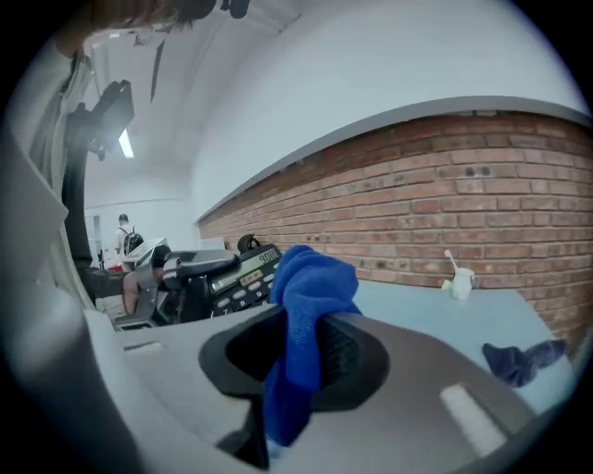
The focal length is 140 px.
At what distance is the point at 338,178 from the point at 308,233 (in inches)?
14.31

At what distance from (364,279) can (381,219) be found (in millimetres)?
297

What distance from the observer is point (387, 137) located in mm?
470

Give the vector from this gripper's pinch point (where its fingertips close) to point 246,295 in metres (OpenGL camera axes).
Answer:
(-0.065, -0.032, -0.079)

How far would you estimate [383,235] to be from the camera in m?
0.561

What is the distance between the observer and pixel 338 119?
468 mm

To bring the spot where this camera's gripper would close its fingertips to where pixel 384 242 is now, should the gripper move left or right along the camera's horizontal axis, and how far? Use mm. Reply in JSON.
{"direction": "right", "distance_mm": 394}

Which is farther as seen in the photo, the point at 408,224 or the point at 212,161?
the point at 212,161

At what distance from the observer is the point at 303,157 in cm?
79.1

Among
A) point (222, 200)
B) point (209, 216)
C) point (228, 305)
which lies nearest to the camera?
point (228, 305)

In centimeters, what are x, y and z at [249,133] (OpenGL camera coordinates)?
(-36.5, 79.4, -91.9)

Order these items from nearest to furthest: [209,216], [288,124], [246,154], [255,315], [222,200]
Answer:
[255,315] < [288,124] < [246,154] < [222,200] < [209,216]

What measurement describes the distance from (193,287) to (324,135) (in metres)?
0.683

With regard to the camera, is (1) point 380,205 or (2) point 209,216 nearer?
(1) point 380,205

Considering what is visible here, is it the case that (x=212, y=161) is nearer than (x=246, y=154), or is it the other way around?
(x=246, y=154)

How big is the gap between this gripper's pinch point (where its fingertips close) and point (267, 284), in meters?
0.099

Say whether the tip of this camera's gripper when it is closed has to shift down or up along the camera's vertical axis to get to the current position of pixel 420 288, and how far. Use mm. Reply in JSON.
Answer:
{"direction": "down", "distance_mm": 167}

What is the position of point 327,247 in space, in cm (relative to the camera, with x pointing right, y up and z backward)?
(17.0, -6.4, -76.5)

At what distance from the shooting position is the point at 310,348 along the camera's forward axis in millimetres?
81

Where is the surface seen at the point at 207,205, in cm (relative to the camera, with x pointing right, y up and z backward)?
(-136.1, 47.1, -190.0)

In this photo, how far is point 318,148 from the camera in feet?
2.109

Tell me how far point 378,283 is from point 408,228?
0.927ft

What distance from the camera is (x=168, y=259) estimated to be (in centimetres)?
17.0

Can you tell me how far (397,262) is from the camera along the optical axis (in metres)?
0.527

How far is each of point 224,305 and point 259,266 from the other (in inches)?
3.09

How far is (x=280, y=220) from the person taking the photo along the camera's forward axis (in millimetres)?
1008

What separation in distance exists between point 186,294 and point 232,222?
1615 mm
